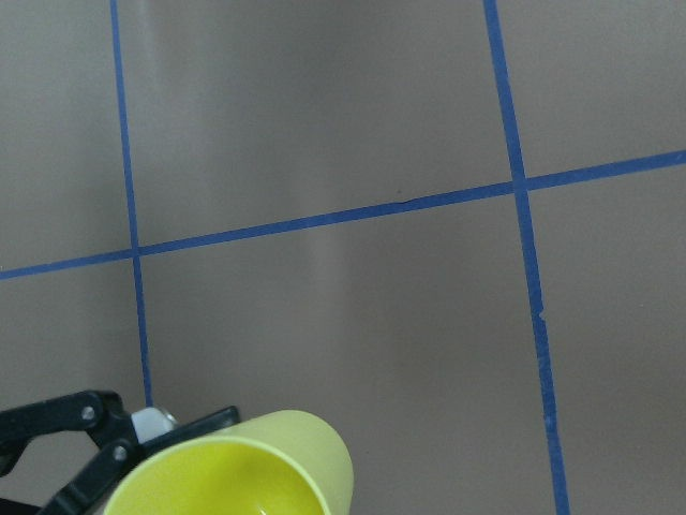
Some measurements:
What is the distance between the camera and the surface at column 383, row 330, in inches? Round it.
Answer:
approximately 17 inches
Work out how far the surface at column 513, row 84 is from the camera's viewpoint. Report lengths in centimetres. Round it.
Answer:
approximately 40 centimetres
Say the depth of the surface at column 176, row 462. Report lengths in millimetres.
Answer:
approximately 180 millimetres
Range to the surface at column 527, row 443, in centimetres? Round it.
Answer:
approximately 39 centimetres
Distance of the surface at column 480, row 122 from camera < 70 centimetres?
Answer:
yep
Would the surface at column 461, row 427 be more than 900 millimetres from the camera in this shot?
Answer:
nope
